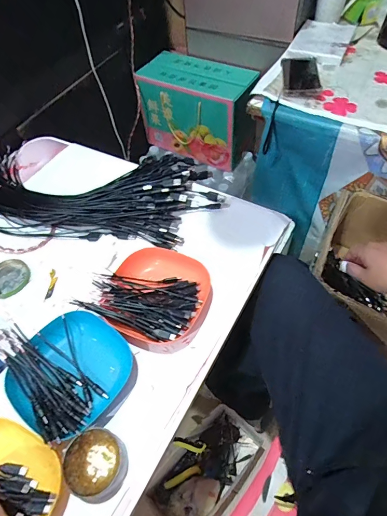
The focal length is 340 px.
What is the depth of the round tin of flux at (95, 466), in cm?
36.5
